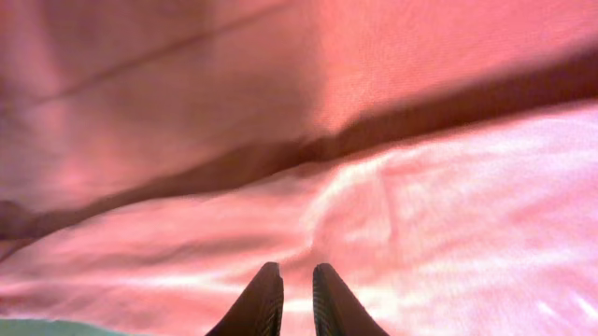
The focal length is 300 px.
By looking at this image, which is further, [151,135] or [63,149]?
[63,149]

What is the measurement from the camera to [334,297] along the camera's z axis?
0.223ft

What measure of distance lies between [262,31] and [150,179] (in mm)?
108

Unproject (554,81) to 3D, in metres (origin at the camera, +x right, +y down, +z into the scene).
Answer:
(0.081, -0.027, 0.094)

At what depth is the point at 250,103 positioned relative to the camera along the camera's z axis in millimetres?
132

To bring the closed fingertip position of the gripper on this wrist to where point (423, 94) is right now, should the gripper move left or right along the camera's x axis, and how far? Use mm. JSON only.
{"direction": "right", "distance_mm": 46}

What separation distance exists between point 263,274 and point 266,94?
7.6 centimetres

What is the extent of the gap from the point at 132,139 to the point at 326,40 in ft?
0.384

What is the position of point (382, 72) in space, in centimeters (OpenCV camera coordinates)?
(3.1, -3.5, 11.0)

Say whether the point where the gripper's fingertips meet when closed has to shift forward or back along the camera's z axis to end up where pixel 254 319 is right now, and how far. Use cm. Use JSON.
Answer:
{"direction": "back", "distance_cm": 3.6}

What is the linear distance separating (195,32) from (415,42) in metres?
0.086

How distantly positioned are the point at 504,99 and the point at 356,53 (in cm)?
5.2

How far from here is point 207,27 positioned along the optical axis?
4.81 inches

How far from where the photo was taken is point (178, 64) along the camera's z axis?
0.134 m

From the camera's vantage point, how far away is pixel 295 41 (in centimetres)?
11.5

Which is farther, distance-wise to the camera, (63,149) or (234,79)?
(63,149)

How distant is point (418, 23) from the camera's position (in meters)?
0.100

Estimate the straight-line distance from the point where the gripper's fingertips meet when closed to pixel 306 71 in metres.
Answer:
0.076

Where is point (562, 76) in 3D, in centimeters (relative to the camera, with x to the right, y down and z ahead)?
(8.3, -2.8, 9.3)

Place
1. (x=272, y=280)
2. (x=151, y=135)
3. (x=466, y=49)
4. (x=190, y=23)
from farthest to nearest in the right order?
(x=151, y=135), (x=190, y=23), (x=466, y=49), (x=272, y=280)

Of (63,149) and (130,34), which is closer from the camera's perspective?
(130,34)

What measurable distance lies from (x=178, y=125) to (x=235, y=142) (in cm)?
3.1

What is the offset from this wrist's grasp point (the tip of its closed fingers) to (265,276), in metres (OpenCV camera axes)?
(-0.008, -0.006, -0.015)

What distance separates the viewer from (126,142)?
165 mm

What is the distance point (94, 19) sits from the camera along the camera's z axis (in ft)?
0.444

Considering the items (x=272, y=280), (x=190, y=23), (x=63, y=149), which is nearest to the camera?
(x=272, y=280)

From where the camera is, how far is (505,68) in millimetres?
97
